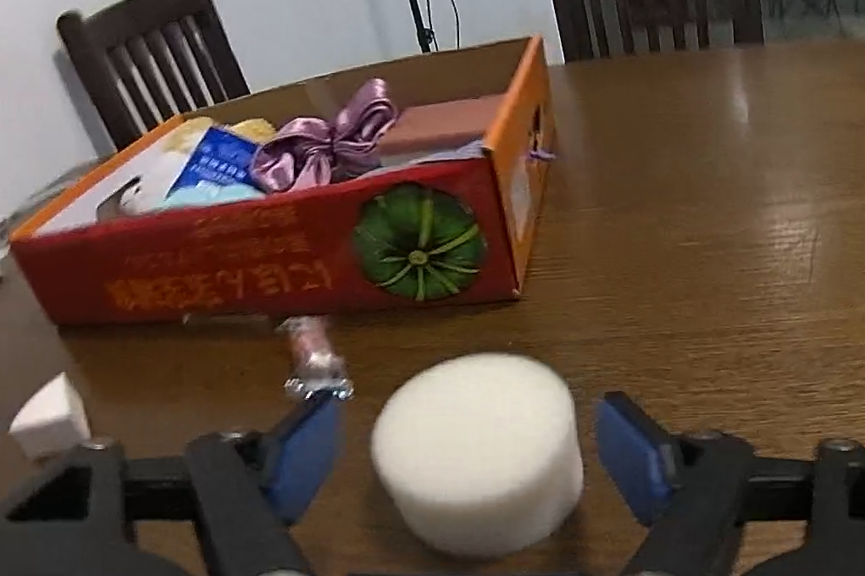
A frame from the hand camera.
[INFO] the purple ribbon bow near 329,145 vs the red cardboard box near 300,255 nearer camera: the red cardboard box
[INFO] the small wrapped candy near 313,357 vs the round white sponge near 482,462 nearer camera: the round white sponge
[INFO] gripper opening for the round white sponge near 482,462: 2 inches
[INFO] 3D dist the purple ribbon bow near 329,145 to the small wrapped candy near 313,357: 9 inches
